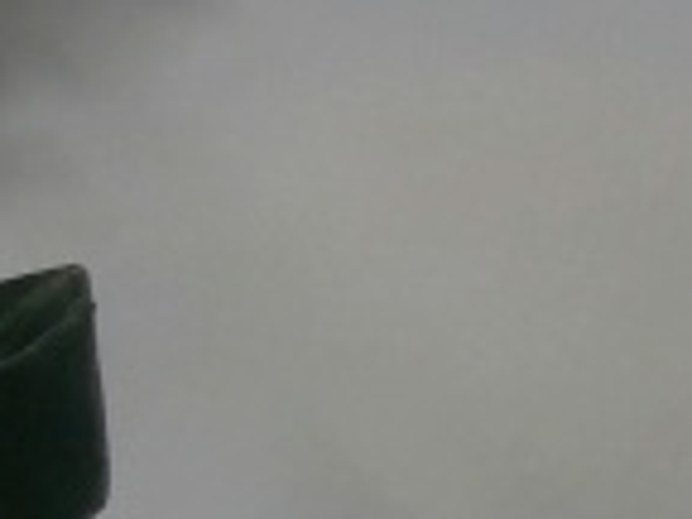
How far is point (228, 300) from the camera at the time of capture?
0.254m

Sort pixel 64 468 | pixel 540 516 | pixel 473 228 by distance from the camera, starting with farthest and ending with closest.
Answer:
pixel 473 228, pixel 540 516, pixel 64 468

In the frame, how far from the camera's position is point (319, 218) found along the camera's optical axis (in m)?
0.272

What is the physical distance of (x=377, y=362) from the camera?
9.01 inches

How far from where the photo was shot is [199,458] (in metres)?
0.220

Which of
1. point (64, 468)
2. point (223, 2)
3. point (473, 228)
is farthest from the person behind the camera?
point (223, 2)

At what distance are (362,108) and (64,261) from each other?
9.2 centimetres

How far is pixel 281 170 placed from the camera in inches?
11.44

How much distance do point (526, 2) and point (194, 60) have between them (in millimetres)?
108

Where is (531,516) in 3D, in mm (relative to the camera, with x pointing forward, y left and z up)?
(193, -35, -48)

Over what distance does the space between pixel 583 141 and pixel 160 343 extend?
0.121 m

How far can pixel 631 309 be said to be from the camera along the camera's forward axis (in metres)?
0.228

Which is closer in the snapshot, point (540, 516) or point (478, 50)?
point (540, 516)

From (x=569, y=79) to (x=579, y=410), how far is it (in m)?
0.125

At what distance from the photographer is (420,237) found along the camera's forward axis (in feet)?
0.847

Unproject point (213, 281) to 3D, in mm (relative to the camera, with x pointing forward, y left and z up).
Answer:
(262, 31, -5)

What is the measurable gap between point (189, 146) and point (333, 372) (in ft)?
0.341

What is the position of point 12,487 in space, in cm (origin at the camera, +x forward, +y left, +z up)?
(7.9, 2.3, -1.6)

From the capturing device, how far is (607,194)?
25.8 cm

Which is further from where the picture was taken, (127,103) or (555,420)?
(127,103)

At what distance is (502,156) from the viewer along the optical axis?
0.278 metres

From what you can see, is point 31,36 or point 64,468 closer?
point 64,468

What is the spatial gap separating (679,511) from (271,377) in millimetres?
92
